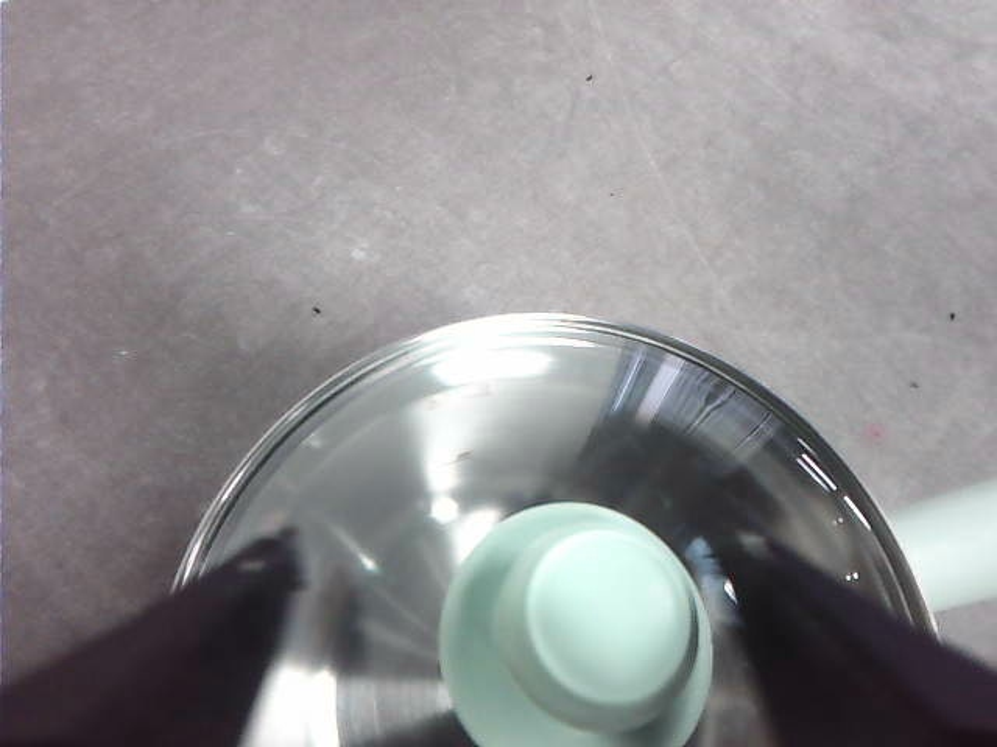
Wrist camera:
Q: How far forward along the approach axis does the lid @ [468, 420] sit relative to the gripper's fingertips in centimeters? Round it.
A: about 5 centimeters
Q: For the fingers to point straight at the lid @ [468, 420], how much horizontal and vertical travel is needed in centimeters? Round it.
A: left 1 centimeter, up 0 centimeters
Q: Across and up/down, how far is the knob @ [575, 631] from where the TCP is pointing in centimeters? Round it.
A: right 1 centimeter, down 0 centimeters
